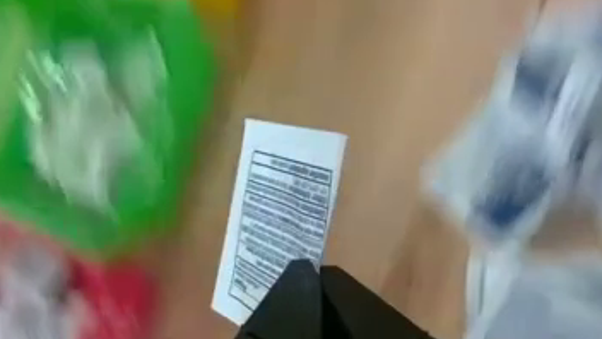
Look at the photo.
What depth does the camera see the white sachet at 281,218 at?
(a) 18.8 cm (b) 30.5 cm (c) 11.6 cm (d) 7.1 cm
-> c
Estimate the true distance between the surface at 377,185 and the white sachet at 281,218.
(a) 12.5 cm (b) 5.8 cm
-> a
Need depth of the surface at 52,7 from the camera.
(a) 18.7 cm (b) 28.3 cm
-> b
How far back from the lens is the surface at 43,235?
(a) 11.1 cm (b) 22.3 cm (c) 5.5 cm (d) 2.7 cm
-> b
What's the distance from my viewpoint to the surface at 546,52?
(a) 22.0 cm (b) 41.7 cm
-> a
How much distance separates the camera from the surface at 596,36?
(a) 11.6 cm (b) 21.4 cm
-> b
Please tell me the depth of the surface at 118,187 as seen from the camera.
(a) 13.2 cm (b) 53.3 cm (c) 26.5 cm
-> c
